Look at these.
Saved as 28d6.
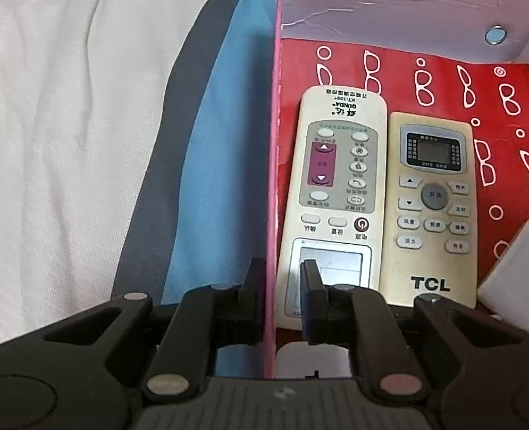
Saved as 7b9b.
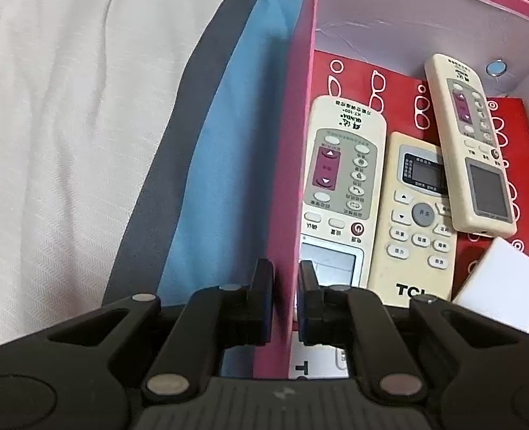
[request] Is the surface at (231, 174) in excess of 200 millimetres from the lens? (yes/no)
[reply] Yes
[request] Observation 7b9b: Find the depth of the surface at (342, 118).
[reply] Maybe 240 millimetres.
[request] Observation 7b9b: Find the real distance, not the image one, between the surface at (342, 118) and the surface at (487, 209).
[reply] Somewhere around 110 millimetres.
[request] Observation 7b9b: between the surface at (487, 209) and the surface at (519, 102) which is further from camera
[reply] The surface at (519, 102), it's more distant.
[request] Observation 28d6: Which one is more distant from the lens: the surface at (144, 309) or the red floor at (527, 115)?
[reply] The red floor at (527, 115) is deeper.
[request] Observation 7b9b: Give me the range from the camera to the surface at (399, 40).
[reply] It's 260 millimetres away.
